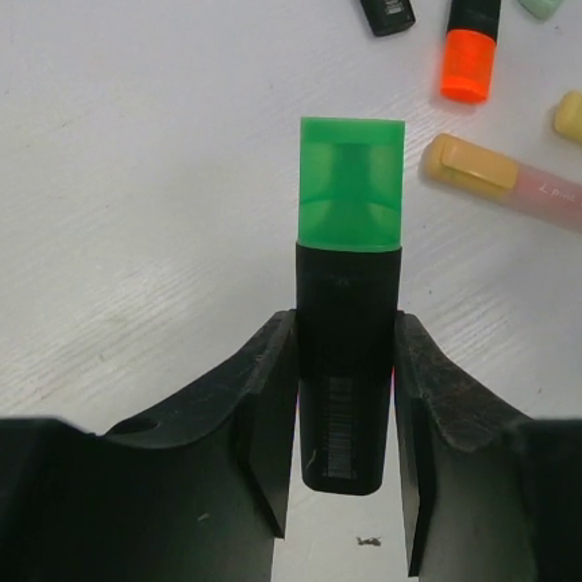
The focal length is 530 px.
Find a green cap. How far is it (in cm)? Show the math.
Pixel: (351, 182)
Endpoints: (348, 250), (353, 119)
Apparent size = sqrt((353 - 348)^2 + (250 - 119)^2) = 131 px
True size: about 3.1 cm
Depth = focal length * true size / apparent size = 530 * 3.1 / 131 = 12.5 cm
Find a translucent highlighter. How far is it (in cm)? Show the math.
Pixel: (455, 162)
Endpoints: (520, 210), (534, 169)
Apparent size = sqrt((534 - 520)^2 + (210 - 169)^2) = 43 px
True size: about 2.2 cm
Depth = focal length * true size / apparent size = 530 * 2.2 / 43 = 27.1 cm
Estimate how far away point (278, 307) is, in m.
0.25
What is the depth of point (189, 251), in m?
0.25
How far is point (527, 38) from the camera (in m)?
0.29
